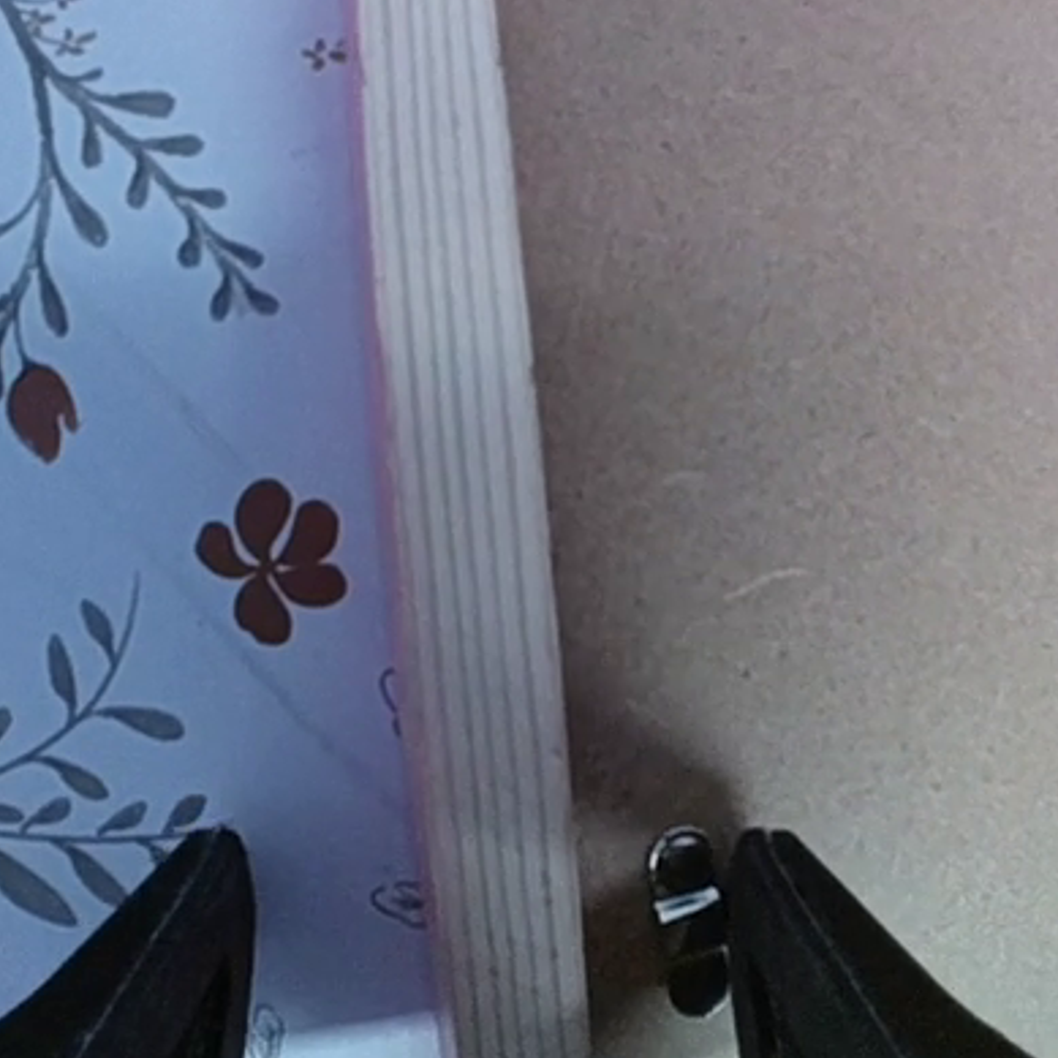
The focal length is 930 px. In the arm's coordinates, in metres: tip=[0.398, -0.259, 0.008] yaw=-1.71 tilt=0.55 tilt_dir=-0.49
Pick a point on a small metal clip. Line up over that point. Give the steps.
Small metal clip: at (678, 860)
Where the gripper would land: (489, 880)
Gap right in the picture: about 0.022 m
Gap up in the picture: about 0.000 m
Picture right, in the arm's axes = (cos(yaw), sin(yaw)) = (cos(-1.71), sin(-1.71)) = (-0.139, -0.990)
Picture up, in the arm's axes = (-sin(yaw), cos(yaw)) = (0.990, -0.139)
Move = gap right * picture right + gap up * picture up = 0.022 * (-0.139, -0.990) + 0.000 * (0.990, -0.139) = (-0.003, -0.022) m
Target = tip + move = (0.398, -0.259) + (-0.003, -0.022) = (0.395, -0.281) m
Length of the move = sqrt((-0.003)^2 + (-0.022)^2) = 0.022 m
Lined up before the move (within 0.02 m)? 0.022 >= 0.02, so no
